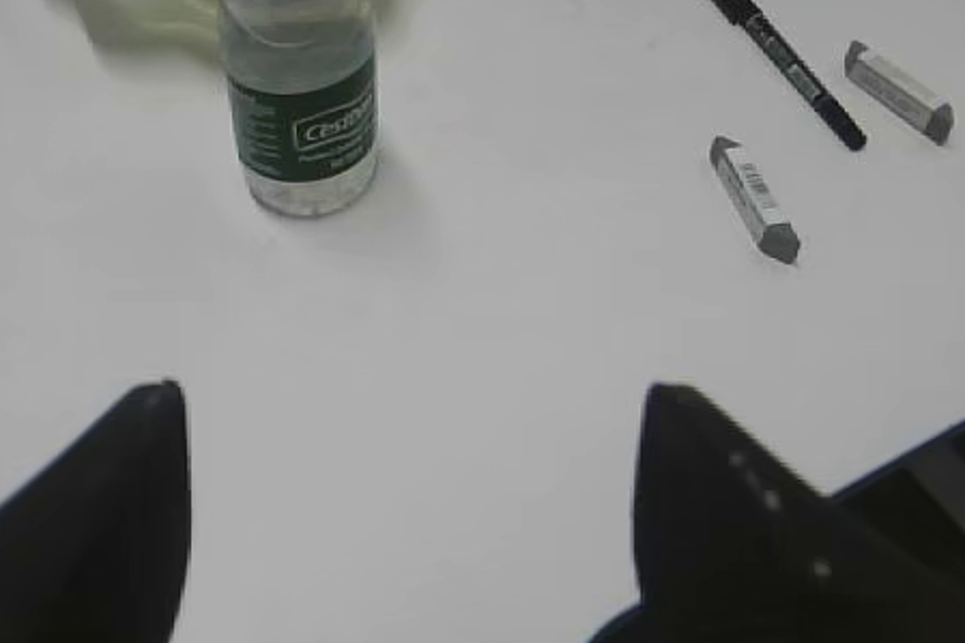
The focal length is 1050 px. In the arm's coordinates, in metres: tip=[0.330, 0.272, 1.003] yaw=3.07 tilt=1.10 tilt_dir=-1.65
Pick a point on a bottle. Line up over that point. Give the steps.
Bottle: at (304, 65)
Going straight down, the gripper lands: below the picture
Offset right in the picture: about -0.032 m
Offset up in the picture: about 0.244 m
Picture right, in the arm's axes = (cos(yaw), sin(yaw)) = (cos(3.07), sin(3.07)) = (-0.997, 0.072)
Picture up, in the arm's axes = (-sin(yaw), cos(yaw)) = (-0.072, -0.997)
Move = offset right * picture right + offset up * picture up = -0.032 * (-0.997, 0.072) + 0.244 * (-0.072, -0.997) = (0.014, -0.246) m
New position = tip + move = (0.330, 0.272) + (0.014, -0.246) = (0.344, 0.026) m
Length of the move = sqrt(0.014^2 + (-0.246)^2) = 0.246 m
Lined up already (within 0.02 m)? 0.246 >= 0.02, so no
